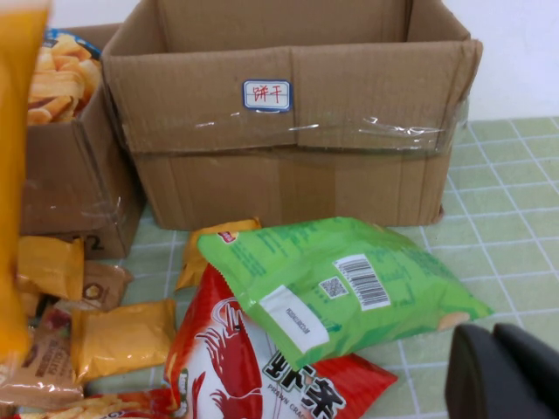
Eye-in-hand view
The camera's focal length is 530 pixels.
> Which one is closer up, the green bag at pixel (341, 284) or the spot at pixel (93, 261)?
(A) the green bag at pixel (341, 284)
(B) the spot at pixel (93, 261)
A
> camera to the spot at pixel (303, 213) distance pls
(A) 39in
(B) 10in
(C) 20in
C
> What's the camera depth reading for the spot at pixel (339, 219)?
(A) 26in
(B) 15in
B
